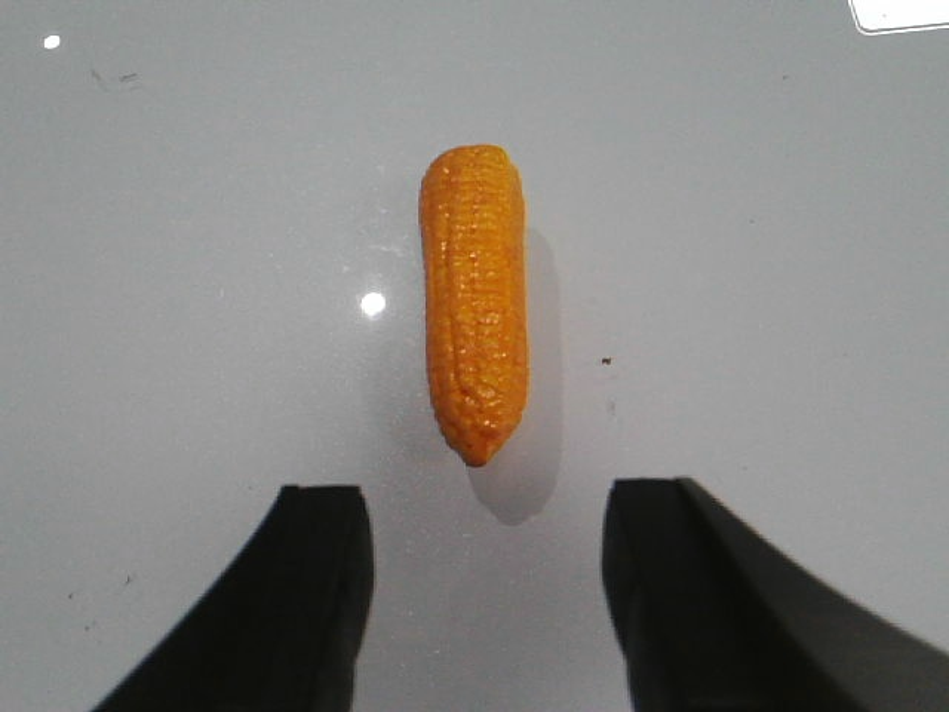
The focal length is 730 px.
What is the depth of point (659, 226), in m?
0.328
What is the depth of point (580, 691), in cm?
25.0
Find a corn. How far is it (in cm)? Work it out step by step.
Position in the image: (469, 200)
Edges: (470, 146), (479, 464)
Apparent size = √((479 − 470)² + (464 − 146)²) = 318 px
True size ≈ 13.2 cm
Distance from the camera = focal length × true size ÷ apparent size = 730 × 13.2 ÷ 318 = 30.3 cm
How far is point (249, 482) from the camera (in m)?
0.297
